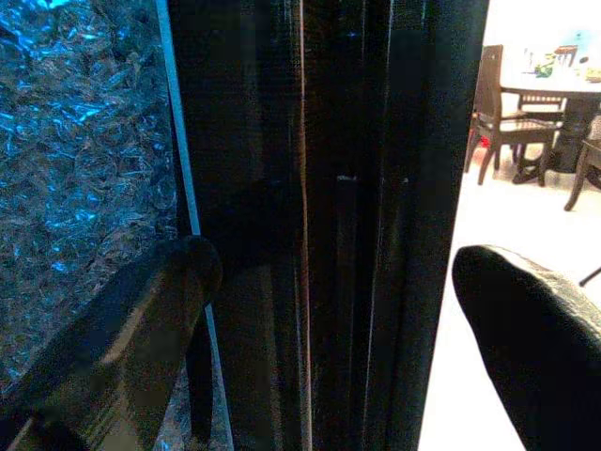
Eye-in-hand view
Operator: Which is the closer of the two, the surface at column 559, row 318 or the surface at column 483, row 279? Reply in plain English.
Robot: Comparing the surface at column 559, row 318 and the surface at column 483, row 279, the smaller distance from the camera belongs to the surface at column 559, row 318.
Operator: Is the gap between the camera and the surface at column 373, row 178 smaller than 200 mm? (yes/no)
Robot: Yes.
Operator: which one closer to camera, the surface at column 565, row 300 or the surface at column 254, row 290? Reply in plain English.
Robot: Checking the surface at column 565, row 300 against the surface at column 254, row 290, the one with less depth is the surface at column 565, row 300.
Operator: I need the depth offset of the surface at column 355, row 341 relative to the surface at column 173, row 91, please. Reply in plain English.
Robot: From the viewpoint, the surface at column 355, row 341 is farther than the surface at column 173, row 91 by approximately 48 mm.
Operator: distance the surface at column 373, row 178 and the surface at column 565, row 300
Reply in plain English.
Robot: Taking depth into account, the surface at column 373, row 178 and the surface at column 565, row 300 are 52 mm apart.
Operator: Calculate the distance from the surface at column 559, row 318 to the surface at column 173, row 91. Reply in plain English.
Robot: The segment joining the surface at column 559, row 318 and the surface at column 173, row 91 has a length of 88 mm.
